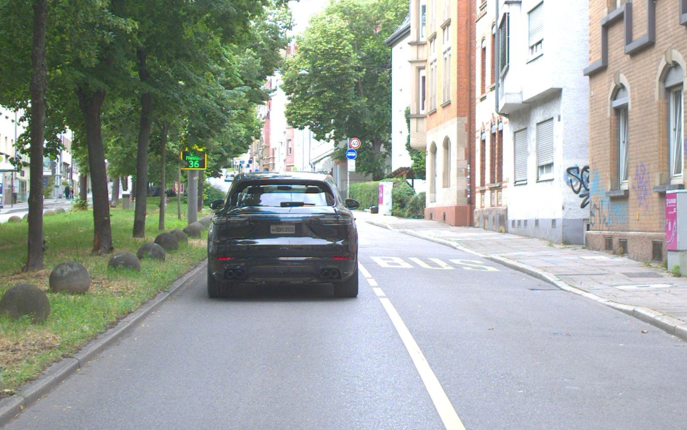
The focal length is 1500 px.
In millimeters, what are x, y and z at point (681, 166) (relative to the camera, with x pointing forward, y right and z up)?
(27074, 6097, 869)

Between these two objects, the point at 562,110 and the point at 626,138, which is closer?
the point at 626,138

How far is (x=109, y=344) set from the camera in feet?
44.4

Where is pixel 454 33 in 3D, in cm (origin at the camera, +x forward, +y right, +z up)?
(6133, 452, 736)

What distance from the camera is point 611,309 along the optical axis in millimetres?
19518

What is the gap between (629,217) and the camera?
30777 mm

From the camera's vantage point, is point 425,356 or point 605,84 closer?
point 425,356

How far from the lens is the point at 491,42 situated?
175 ft

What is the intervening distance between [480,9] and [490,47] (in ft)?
4.78

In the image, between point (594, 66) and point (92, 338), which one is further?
point (594, 66)

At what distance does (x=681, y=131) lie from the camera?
27.1 metres

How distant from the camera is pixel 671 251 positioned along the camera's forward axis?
27.1m

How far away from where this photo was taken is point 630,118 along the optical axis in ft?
103

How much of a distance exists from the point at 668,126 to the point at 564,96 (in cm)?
1076

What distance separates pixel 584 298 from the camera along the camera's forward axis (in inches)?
841

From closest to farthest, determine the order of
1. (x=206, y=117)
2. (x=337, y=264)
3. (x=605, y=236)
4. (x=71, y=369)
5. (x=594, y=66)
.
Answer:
(x=71, y=369)
(x=337, y=264)
(x=605, y=236)
(x=594, y=66)
(x=206, y=117)

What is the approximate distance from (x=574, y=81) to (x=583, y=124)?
1.08m

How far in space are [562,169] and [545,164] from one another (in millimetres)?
1868

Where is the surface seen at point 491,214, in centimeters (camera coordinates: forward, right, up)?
(5252, 519, 2)

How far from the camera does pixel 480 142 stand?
5667 centimetres

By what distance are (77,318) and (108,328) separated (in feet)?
1.45

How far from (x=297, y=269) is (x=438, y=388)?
7.38m

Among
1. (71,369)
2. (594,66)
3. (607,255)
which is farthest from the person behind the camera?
(594,66)
